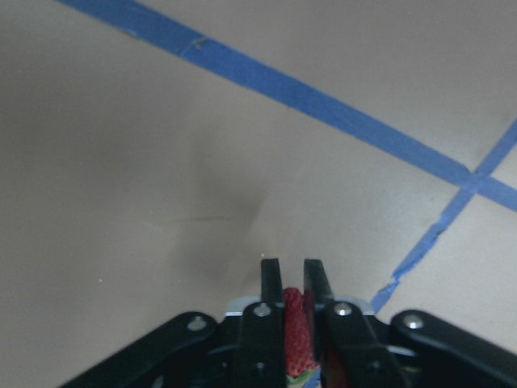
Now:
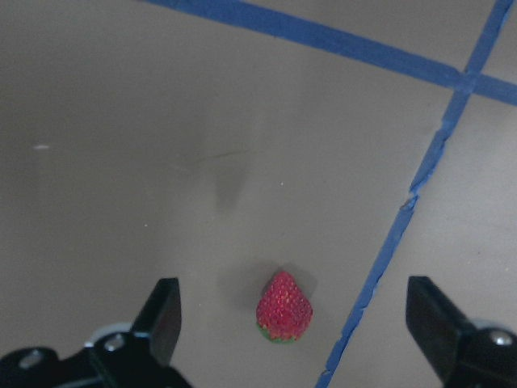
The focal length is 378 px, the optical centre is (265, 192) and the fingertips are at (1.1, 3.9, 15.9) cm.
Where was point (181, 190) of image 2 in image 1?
[147, 250]
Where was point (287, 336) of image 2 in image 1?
out of view
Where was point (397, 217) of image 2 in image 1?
[373, 299]
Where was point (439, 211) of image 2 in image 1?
[415, 298]
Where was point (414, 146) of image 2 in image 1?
[407, 236]
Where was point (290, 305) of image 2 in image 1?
out of view
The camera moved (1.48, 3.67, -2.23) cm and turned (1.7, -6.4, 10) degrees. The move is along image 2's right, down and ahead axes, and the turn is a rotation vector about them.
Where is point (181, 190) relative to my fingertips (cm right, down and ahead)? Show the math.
Same point in image 1: (147, 250)
Lens distortion: small
Corrected for the turn = (147, 250) rotated by (-1.7, 6.4, -10) degrees = (204, 275)
Shift in y = 275 - 190 = 85 px
Pixels from centre = 275 - 192 = 83 px
Depth = (focal length * move down - pixels from centre * move ahead) / shift = (378 * 3.67 - 83 * (-2.23)) / 85 = (1387.26 - (-185.09)) / 85 = 1572.35 / 85 = 18.5 cm
Right of the camera = (x - centre x) * depth / focal length = (181 - 265) * 18.5 / 378 = -4.1 cm
Down from the camera = (y - centre y) * depth / focal length = (190 - 192) * 18.5 / 378 = -0.1 cm
From the fingertips = (right, down, depth) - fingertips = (-4.1, -0.1, 18.5) - (1.1, 3.9, 15.9) = (-5.2, -4.0, 2.6) cm
Is that point where the fingertips would close? no
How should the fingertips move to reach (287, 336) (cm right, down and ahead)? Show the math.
Same point in image 1: out of view, so can't triangulate
Estimated depth ~ 20.7 cm
Right of the camera = (x - centre x) * depth / focal length = (287 - 265) * 20.7 / 378 = 1.2 cm
Down from the camera = (y - centre y) * depth / focal length = (336 - 192) * 20.7 / 378 = 7.9 cm
From the fingertips = (right, down, depth) - fingertips = (1.2, 7.9, 20.7) - (1.1, 3.9, 15.9) = (0.1, 4.0, 4.8) cm
Is that point where the fingertips would close? no
